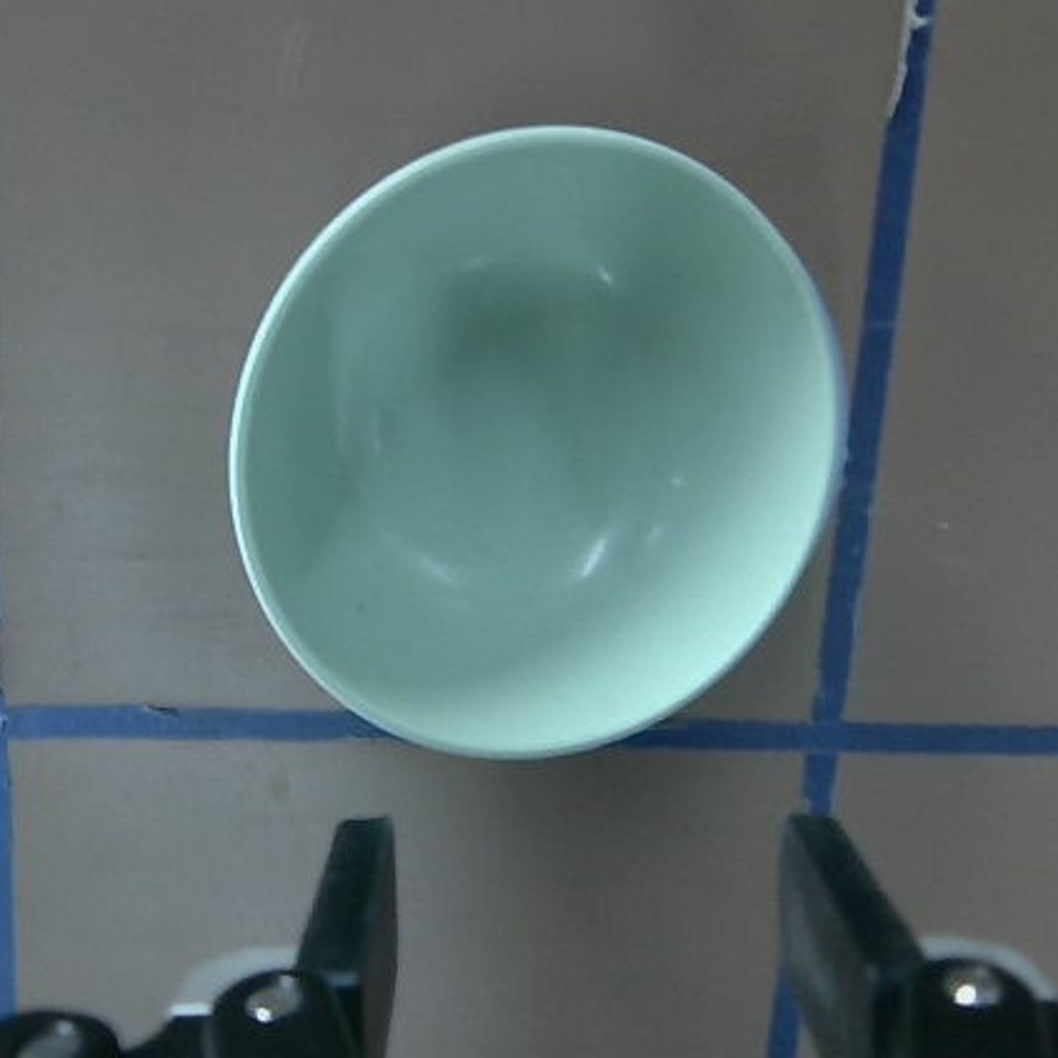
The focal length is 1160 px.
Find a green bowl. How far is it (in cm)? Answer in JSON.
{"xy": [541, 408], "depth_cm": 30.6}
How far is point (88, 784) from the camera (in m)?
0.333
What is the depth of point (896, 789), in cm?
34.8
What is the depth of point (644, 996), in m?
0.358
